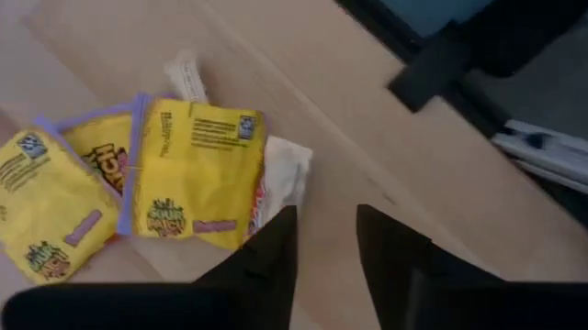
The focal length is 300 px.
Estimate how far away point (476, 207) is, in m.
0.18
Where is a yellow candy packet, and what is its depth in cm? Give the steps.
Location: (197, 164)
Endpoints: (184, 238), (202, 104)
Span in the image = sqrt((202 - 184)^2 + (238 - 104)^2) = 135 px
Real span: about 7.5 cm
Depth = focal length * real span / span in the image = 300 * 7.5 / 135 = 16.7 cm
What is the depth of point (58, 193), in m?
0.16
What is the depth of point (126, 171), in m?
0.17
